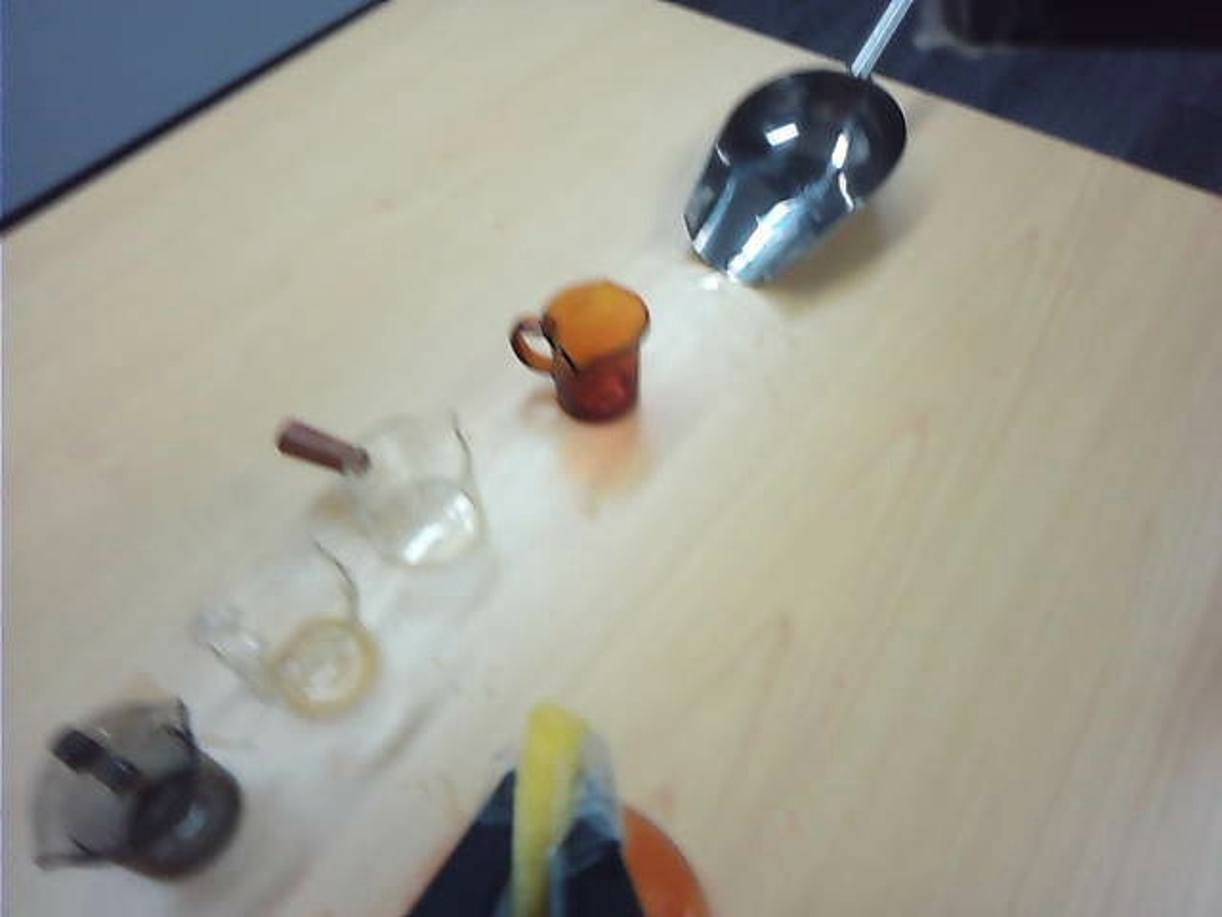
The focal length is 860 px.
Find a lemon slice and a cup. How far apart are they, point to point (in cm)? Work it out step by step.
Lemon slice: at (548, 768), depth ≈ 9.9 cm
Cup: at (592, 325), depth ≈ 47.5 cm
Gap in the image plane ≈ 11.0 cm
Depth gap = 47.5 - 9.9 = 37.6 cm
Straight-line distance = √(gap in the image plane² + depth gap²) = √(11.0² + 37.6²) = 39.2 cm
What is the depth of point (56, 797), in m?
0.33
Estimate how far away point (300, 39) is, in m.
2.00
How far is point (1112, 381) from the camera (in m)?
0.52
